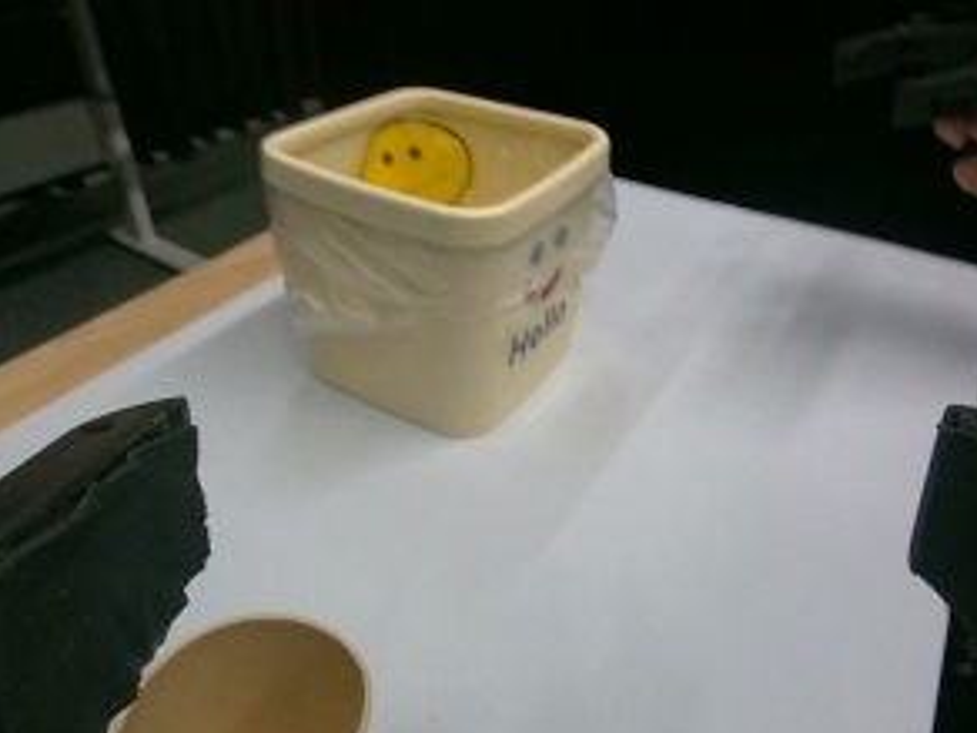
Determine whether the bin at (x=439, y=286) is narrower than 100mm. Answer: No.
Could you figure out which of the cup at (x=239, y=717) and the bin at (x=439, y=286) is farther away? Answer: bin
